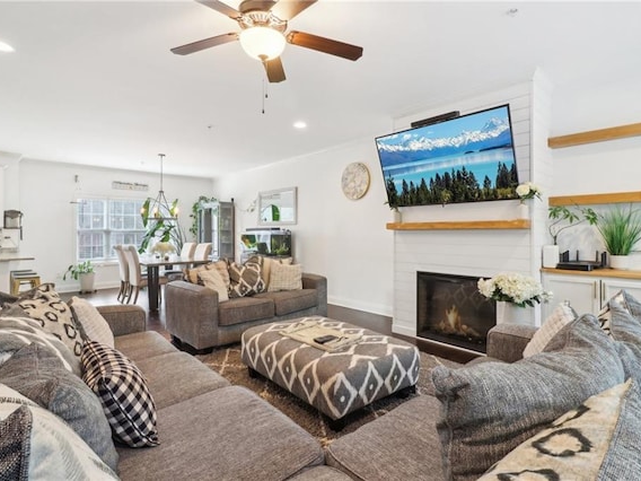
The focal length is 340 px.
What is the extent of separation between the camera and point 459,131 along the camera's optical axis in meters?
3.24

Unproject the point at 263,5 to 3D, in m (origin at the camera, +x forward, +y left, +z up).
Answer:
(1.81, 0.30, 1.25)

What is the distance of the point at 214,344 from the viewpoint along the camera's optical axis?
341 centimetres

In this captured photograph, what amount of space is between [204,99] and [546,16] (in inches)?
119

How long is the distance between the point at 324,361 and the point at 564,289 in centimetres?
237

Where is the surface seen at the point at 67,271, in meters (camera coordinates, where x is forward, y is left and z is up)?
(6.88, 5.05, -0.62)

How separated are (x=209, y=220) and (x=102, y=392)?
7344 mm

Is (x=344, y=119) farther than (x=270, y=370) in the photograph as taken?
Yes

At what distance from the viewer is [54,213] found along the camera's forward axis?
6.77 meters

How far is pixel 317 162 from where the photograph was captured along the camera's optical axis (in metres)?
5.94

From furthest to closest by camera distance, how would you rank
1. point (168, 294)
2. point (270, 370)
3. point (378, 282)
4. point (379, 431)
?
1. point (378, 282)
2. point (168, 294)
3. point (270, 370)
4. point (379, 431)

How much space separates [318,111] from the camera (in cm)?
395

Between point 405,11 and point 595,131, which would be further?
point 595,131

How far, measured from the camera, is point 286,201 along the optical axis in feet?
21.7

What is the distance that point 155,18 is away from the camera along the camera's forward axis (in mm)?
2247

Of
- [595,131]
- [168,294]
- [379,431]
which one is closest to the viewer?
[379,431]

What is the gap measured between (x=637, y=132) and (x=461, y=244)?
1746 millimetres

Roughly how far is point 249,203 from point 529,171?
18.6 ft

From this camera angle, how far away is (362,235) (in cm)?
524

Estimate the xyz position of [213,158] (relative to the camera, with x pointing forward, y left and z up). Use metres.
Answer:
(6.35, 1.98, 1.52)

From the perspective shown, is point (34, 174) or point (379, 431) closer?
point (379, 431)

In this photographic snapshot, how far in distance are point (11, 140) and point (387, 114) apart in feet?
18.0

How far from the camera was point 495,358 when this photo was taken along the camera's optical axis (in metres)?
2.01
